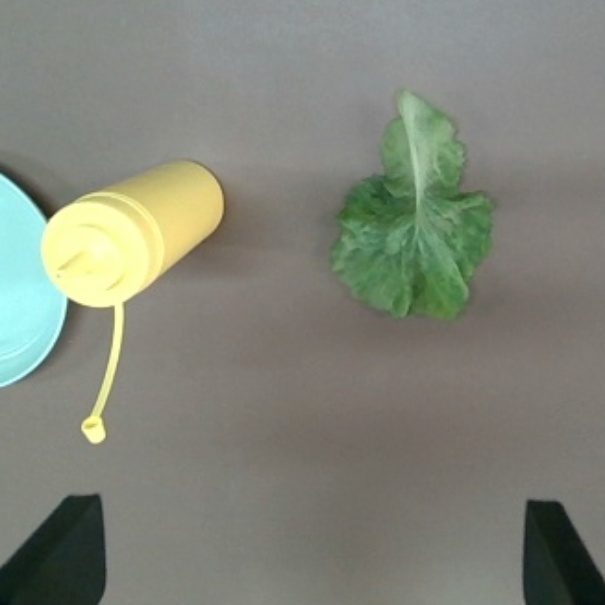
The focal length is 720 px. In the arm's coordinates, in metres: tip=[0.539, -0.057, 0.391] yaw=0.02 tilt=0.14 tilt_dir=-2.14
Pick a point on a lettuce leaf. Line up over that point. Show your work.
Lettuce leaf: at (411, 245)
Where the gripper would land: (389, 216)
Error right in the picture ≈ 0.017 m
Error up in the picture ≈ -0.020 m
Picture right, in the arm's axes = (cos(yaw), sin(yaw)) = (cos(0.02), sin(0.02)) = (1.000, 0.020)
Picture up, in the arm's axes = (-sin(yaw), cos(yaw)) = (-0.020, 1.000)
Move = error right × picture right + error up × picture up = 0.017 × (1.000, 0.020) + (-0.020) × (-0.020, 1.000) = (0.017, -0.020) m
Goal = tip + move = (0.539, -0.057) + (0.017, -0.020) = (0.556, -0.077) m
Length of the move = √(0.017² + (-0.020)²) = 0.026 m
Lined up already (within 0.02 m)? 0.026 ≥ 0.02, so no
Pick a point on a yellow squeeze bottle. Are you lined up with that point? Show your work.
Yellow squeeze bottle: at (119, 235)
Where the gripper would land: (389, 216)
Error right in the picture ≈ -0.142 m
Error up in the picture ≈ 0.018 m (measured parallel to the ground, though from here the point appears below the landing spot)
Picture right, in the arm's axes = (cos(yaw), sin(yaw)) = (cos(0.02), sin(0.02)) = (1.000, 0.020)
Picture up, in the arm's axes = (-sin(yaw), cos(yaw)) = (-0.020, 1.000)
Move = error right × picture right + error up × picture up = -0.142 × (1.000, 0.020) + 0.018 × (-0.020, 1.000) = (-0.142, 0.015) m
Goal = tip + move = (0.539, -0.057) + (-0.142, 0.015) = (0.397, -0.042) m
Length of the move = √((-0.142)² + 0.015²) = 0.143 m
Lined up (within 0.02 m)? 0.143 ≥ 0.02, so no
